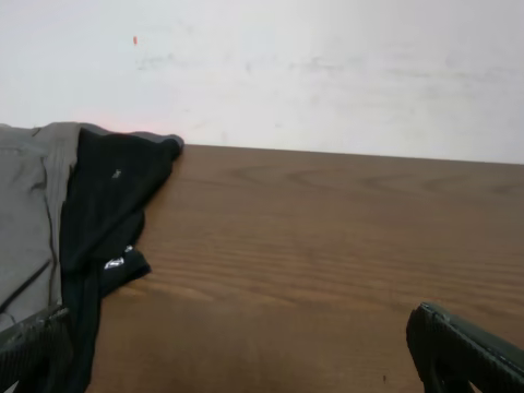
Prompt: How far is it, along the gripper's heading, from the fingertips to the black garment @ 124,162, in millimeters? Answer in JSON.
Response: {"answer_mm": 394}

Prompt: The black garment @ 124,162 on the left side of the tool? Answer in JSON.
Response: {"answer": true}

